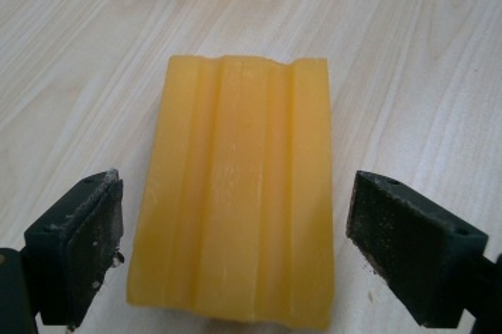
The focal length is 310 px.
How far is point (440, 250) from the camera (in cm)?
6.4
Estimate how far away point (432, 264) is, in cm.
6.7
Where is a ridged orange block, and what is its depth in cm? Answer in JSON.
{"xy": [237, 190], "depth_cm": 11.3}
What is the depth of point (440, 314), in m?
0.07
